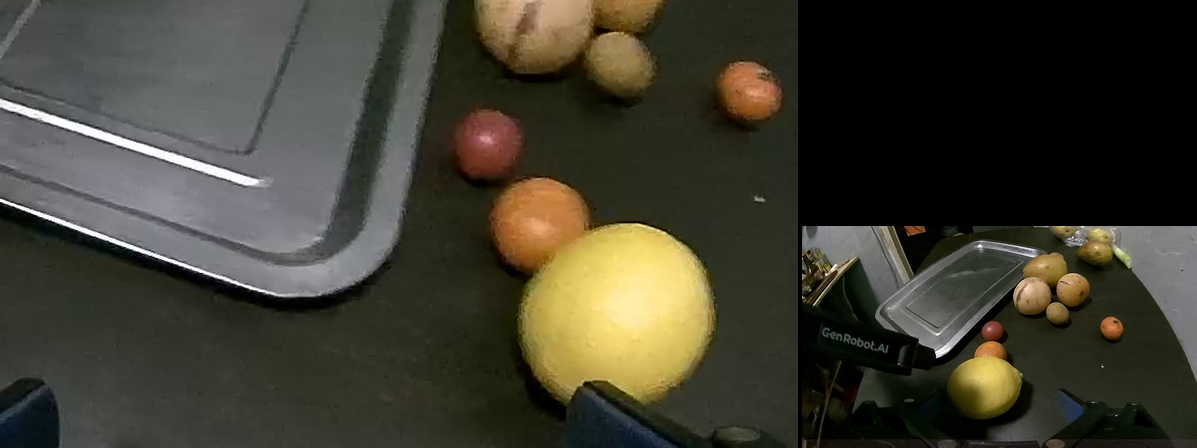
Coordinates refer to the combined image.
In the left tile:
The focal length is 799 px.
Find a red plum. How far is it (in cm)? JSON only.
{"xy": [487, 143], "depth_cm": 27.0}
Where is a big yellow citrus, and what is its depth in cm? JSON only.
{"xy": [617, 313], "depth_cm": 20.4}
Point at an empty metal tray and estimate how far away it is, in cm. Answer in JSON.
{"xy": [47, 107], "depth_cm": 26.9}
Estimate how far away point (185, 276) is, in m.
0.244
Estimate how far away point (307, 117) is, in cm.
28.7
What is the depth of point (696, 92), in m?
0.339
